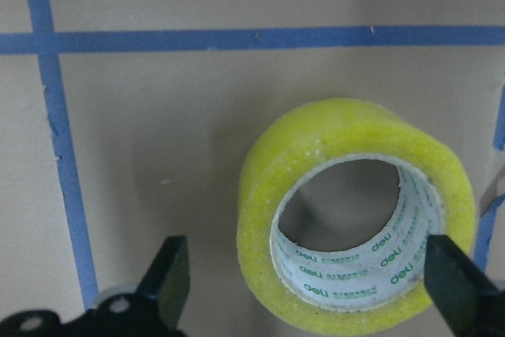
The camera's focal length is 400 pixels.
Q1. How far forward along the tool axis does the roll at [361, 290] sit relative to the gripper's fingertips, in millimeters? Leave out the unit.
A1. 40

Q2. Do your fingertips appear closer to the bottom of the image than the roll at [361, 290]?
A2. no

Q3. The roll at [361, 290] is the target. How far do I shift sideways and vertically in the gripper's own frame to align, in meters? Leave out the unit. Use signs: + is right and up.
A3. 0.031, -0.044

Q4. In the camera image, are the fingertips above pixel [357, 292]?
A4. yes

